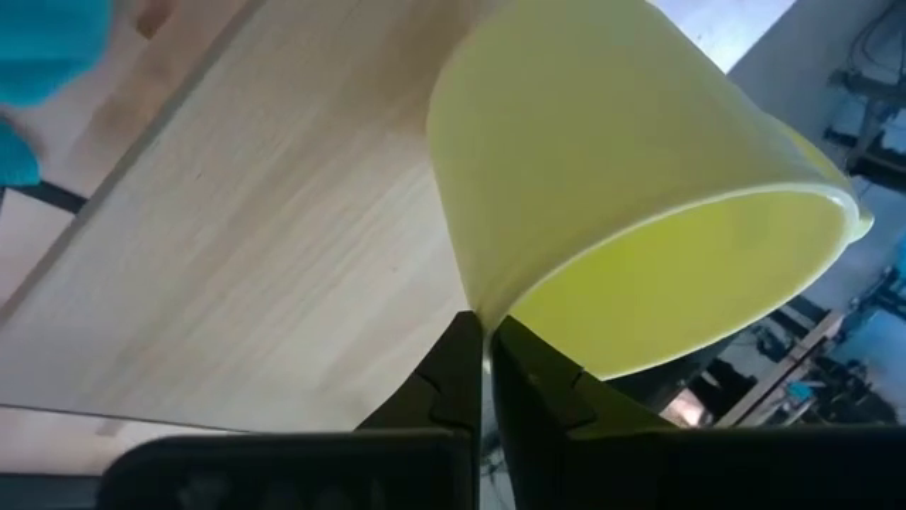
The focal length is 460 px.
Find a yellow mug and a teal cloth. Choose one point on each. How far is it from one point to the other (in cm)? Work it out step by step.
Yellow mug: at (649, 210), depth ≈ 7.9 cm
Teal cloth: at (54, 30), depth ≈ 18.8 cm
Difference in the image plane ≈ 21.4 cm
Depth difference = 18.8 − 7.9 = 10.9 cm
Total distance = √(difference in the image plane² + depth difference²) = √(21.4² + 10.9²) = 24.0 cm
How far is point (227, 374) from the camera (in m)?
0.19
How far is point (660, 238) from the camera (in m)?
0.15
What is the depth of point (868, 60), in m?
2.29
